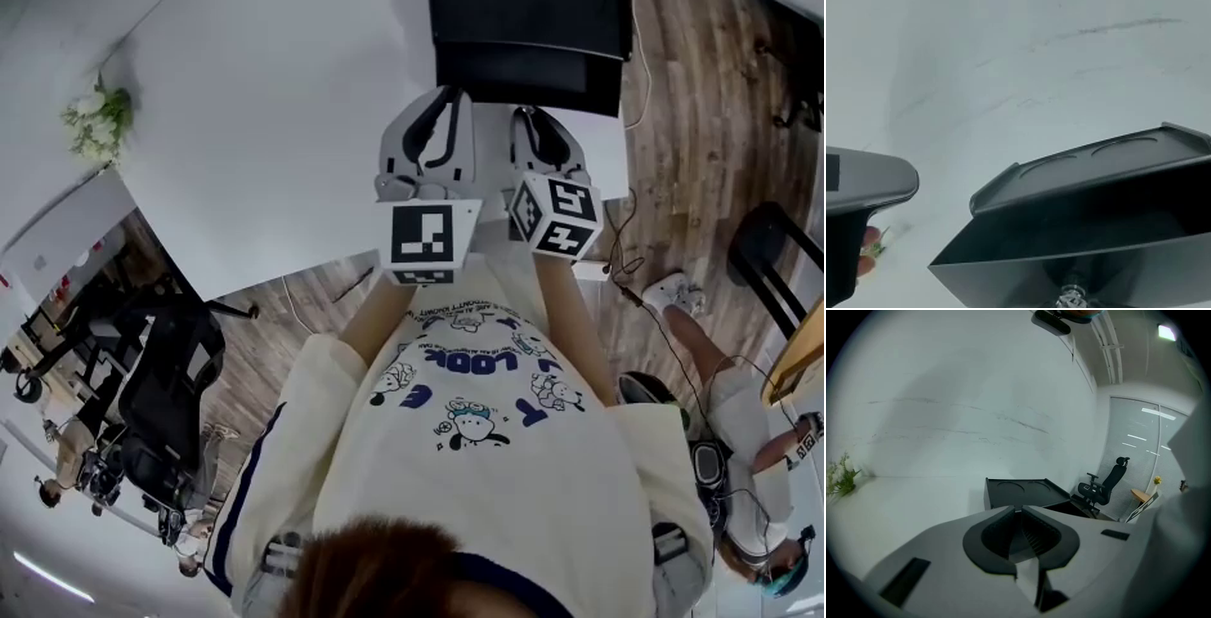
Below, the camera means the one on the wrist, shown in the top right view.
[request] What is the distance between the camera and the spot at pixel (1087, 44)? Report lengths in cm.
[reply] Somewhere near 42.5 centimetres.
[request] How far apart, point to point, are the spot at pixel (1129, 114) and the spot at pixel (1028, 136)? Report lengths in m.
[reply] About 0.266 metres apart.
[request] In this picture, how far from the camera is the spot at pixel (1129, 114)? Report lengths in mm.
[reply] It's about 430 millimetres away.
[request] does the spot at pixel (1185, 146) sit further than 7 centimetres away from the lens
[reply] yes
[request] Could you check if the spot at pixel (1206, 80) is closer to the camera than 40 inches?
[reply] yes
